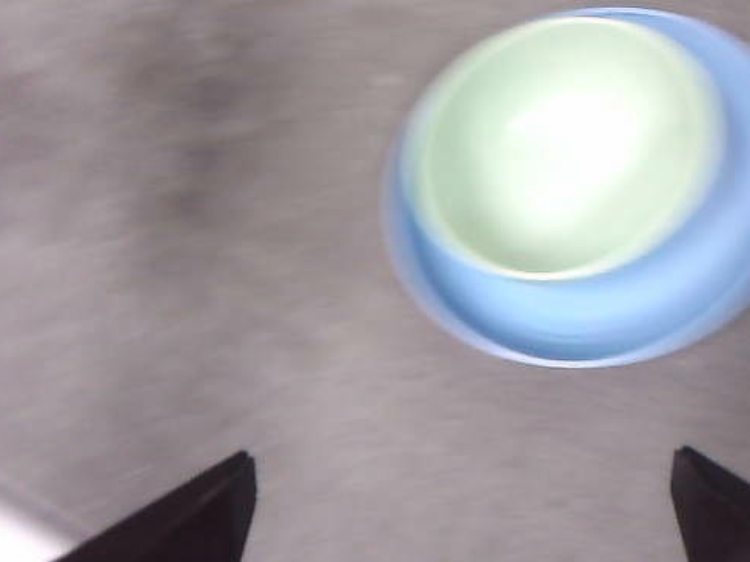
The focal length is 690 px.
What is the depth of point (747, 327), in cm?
33.3
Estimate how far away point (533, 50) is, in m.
0.365
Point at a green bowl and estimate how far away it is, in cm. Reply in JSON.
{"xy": [565, 137], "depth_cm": 38.8}
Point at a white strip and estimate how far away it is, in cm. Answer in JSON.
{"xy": [5, 545], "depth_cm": 37.9}
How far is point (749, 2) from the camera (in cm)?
39.1
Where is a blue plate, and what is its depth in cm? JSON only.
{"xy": [638, 311], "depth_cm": 34.3}
